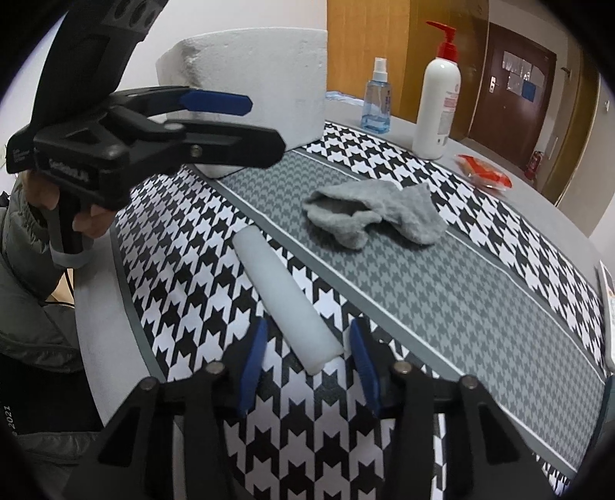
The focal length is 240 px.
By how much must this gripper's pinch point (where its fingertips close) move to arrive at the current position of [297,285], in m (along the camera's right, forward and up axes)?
(-0.008, 0.013, 0.022)

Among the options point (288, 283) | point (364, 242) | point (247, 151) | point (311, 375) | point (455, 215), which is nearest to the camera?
point (247, 151)

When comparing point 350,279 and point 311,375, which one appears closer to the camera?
point 311,375

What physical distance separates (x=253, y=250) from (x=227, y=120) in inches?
5.69

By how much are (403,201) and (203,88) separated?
0.202m

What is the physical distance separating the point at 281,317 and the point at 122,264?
6.15 inches

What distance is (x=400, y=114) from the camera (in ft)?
3.728

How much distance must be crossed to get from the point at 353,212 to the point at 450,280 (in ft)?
0.294

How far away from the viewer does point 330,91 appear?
4.367ft

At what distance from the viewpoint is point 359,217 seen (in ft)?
0.502

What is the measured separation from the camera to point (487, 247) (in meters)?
0.168

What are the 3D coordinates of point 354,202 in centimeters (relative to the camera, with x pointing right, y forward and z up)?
(3.6, 17.3, 4.5)

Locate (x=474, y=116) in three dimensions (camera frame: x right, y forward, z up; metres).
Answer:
(2.408, 2.263, 2.102)

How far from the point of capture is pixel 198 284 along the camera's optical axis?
0.489 ft

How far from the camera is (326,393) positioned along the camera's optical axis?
0.348 feet

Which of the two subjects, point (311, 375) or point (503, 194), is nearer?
point (311, 375)

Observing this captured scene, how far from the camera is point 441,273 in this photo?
151mm

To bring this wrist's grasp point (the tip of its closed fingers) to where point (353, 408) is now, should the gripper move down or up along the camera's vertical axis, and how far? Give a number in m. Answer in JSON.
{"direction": "down", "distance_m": 0.037}

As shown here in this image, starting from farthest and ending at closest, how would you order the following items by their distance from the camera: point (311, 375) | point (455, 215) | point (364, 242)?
point (455, 215), point (364, 242), point (311, 375)

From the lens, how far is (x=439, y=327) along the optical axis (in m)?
0.126

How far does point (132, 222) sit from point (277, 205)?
0.161 meters

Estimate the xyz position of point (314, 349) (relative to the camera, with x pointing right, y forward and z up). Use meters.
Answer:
(0.003, 0.114, -0.044)

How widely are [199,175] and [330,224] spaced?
0.624ft

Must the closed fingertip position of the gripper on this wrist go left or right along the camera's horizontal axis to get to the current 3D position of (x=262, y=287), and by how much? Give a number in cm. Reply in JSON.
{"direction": "left", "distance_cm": 2.9}

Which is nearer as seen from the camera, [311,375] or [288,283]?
[311,375]

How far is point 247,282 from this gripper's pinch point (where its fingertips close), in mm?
51

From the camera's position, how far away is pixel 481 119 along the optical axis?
2.216 meters
